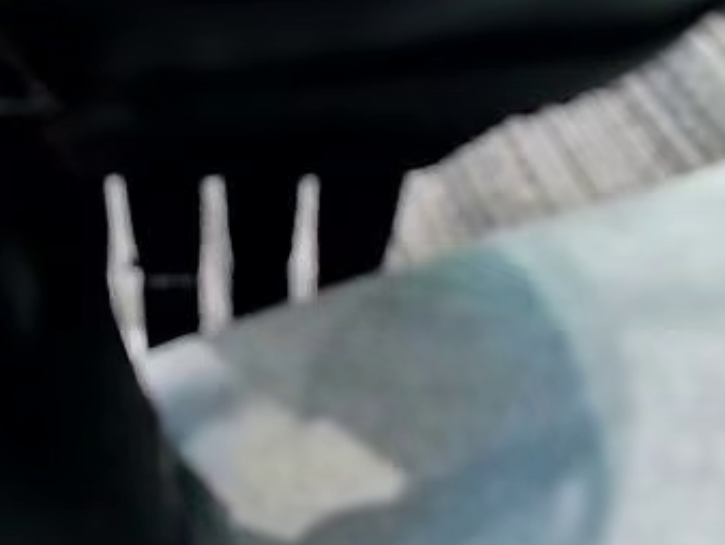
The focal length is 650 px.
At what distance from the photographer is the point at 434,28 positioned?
0.06 m

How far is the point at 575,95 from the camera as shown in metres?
0.07

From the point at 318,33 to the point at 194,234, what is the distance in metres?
0.08

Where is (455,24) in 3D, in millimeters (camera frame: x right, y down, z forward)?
(8, -21, 60)

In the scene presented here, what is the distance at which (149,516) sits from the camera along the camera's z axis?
8.9 centimetres

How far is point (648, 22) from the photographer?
0.07 meters

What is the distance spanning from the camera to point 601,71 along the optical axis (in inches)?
2.76

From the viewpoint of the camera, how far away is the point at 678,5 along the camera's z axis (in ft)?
0.23

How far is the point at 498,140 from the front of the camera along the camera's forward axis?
31.3 cm

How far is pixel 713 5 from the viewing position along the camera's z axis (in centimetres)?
7.4

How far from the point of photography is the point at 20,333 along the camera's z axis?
64mm

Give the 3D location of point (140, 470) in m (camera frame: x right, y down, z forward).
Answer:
(-0.031, 0.028, 0.085)

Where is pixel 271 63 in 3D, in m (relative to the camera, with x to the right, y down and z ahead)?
(-0.008, -0.019, 0.059)
